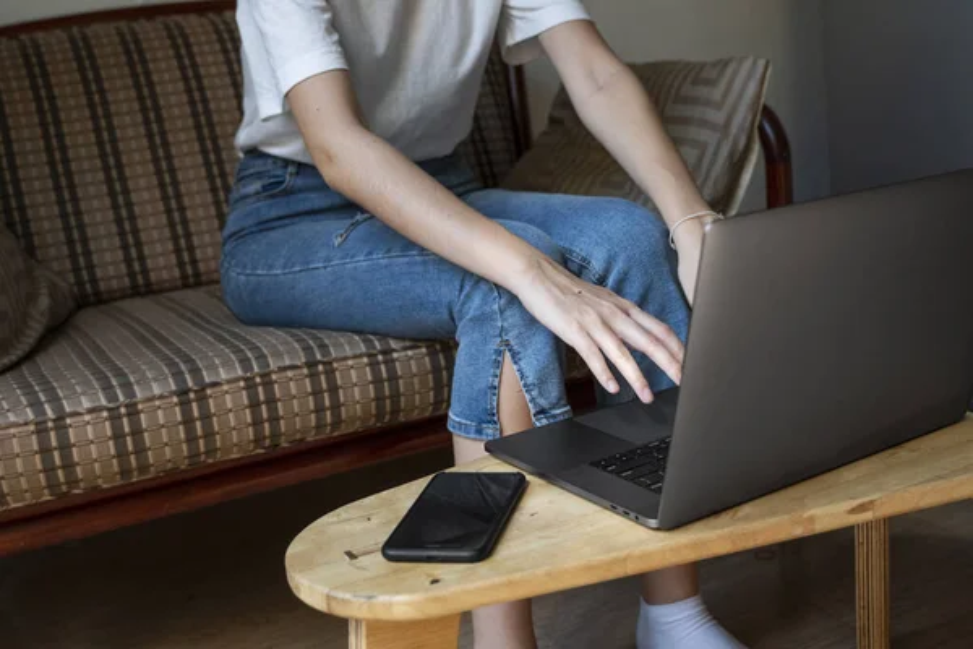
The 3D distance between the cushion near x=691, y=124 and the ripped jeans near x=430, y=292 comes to 69 cm.
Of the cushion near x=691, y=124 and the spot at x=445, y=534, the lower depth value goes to the spot at x=445, y=534.
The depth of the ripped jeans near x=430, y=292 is 198 cm.
